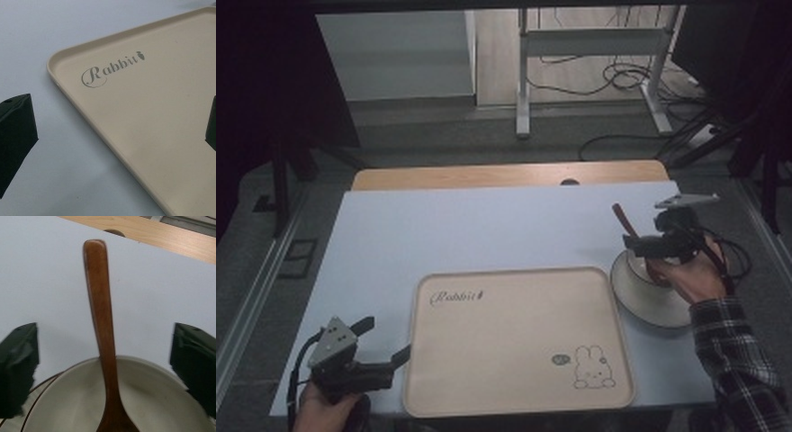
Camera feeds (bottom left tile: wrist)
depth from camera for the spot at (187, 405) approximately 12.6 cm
depth from camera for the spot at (66, 403) approximately 13.7 cm
depth from camera for the spot at (191, 228) approximately 38.7 cm
depth from camera for the spot at (138, 345) approximately 22.0 cm
depth from camera for the spot at (145, 406) approximately 15.1 cm
depth from camera for the spot at (156, 253) approximately 29.3 cm
Could you estimate how far the spot at (199, 367) is from the camera? approximately 8.2 cm
